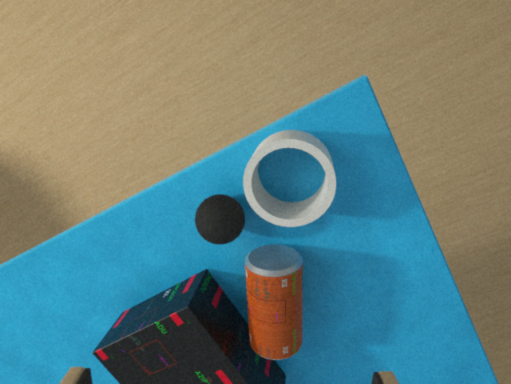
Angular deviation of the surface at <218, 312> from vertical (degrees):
0
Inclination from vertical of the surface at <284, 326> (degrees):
65
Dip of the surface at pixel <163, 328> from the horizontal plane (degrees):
0
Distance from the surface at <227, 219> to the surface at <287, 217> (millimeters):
63
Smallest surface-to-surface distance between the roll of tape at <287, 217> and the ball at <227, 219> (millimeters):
18
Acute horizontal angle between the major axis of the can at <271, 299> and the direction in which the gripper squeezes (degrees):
86
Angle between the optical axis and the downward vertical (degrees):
22
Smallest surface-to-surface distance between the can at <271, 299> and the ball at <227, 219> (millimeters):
25
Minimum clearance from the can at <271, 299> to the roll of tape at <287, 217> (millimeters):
45
